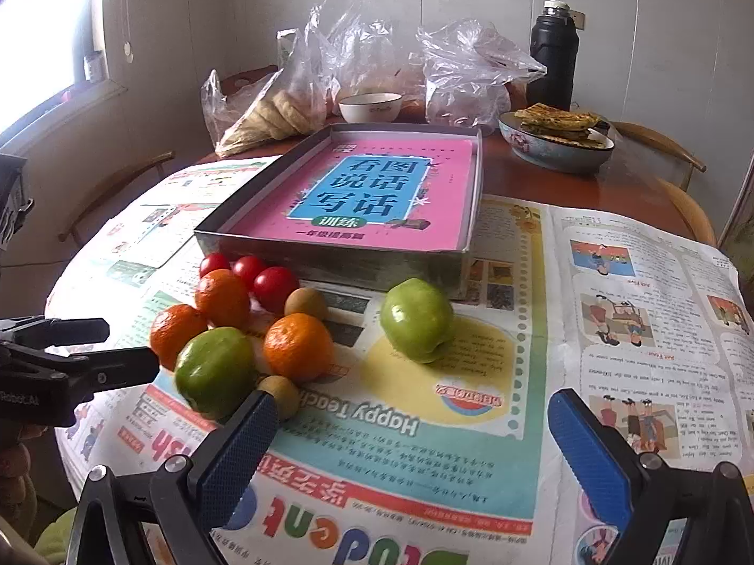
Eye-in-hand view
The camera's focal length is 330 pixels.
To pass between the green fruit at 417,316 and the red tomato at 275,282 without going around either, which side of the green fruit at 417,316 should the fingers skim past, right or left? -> left
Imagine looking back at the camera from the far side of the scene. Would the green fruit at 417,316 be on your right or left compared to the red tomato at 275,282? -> left
